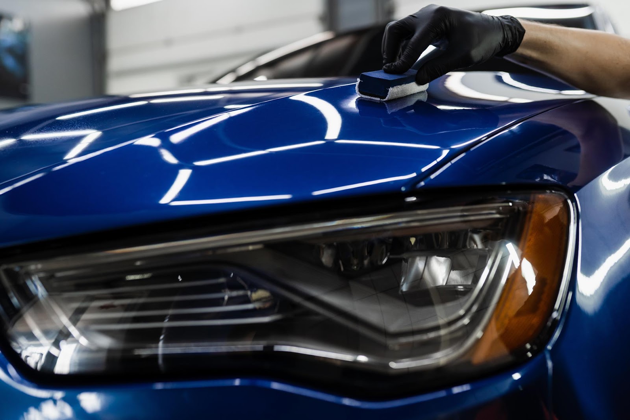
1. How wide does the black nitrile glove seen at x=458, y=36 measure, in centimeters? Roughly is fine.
8cm
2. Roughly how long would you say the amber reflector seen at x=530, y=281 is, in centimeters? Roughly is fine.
16cm
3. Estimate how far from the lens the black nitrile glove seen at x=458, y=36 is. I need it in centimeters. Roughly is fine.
104cm
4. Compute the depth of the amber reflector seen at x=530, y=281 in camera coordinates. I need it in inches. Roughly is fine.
28in
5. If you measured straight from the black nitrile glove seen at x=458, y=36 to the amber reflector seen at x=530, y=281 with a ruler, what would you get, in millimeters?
428mm
